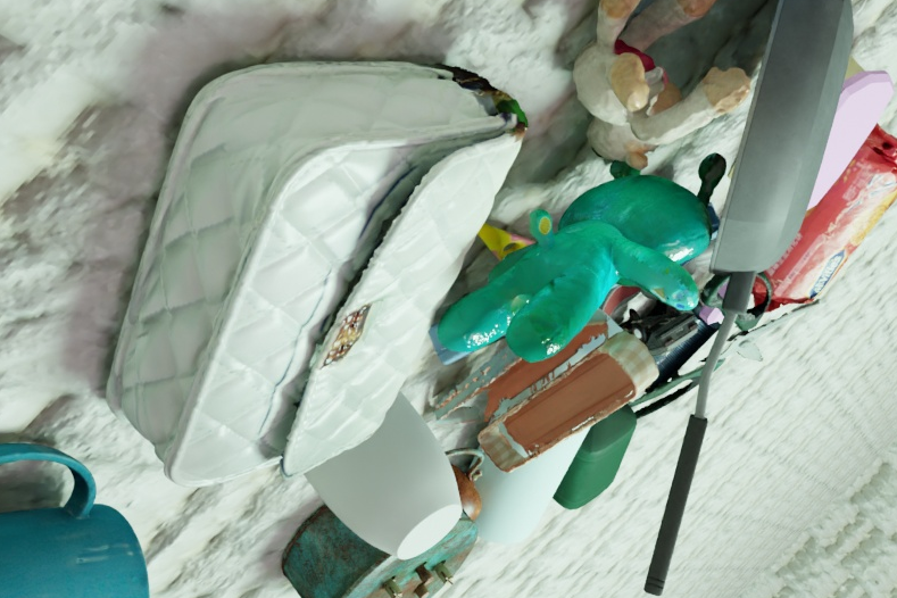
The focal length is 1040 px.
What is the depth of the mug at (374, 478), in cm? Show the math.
Edge pixels: (358, 444), (439, 542)
Real size across the line of sight ≈ 7.3 cm
Apparent size = √((439 - 358)² + (542 - 444)²) = 127 px
Depth = focal length · real size / apparent size = 1040 · 7.3 / 127 = 59.8 cm
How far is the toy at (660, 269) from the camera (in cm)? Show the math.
Edge pixels: (605, 297), (698, 297)
Real size across the line of sight ≈ 6.6 cm
Apparent size = 698 - 605 = 93 px
Depth = focal length · real size / apparent size = 1040 · 6.6 / 93 = 73.8 cm
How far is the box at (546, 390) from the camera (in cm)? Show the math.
Edge pixels: (477, 440), (646, 346)
Real size across the line of sight ≈ 11.5 cm
Apparent size = √((646 - 477)² + (440 - 346)²) = 193 px
Depth = focal length · real size / apparent size = 1040 · 11.5 / 193 = 62.0 cm
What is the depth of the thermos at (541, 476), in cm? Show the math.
Edge pixels: (584, 329), (515, 542)
Real size across the line of sight ≈ 15.7 cm
Apparent size = √((584 - 515)² + (542 - 329)²) = 224 px
Depth = focal length · real size / apparent size = 1040 · 15.7 / 224 = 72.9 cm
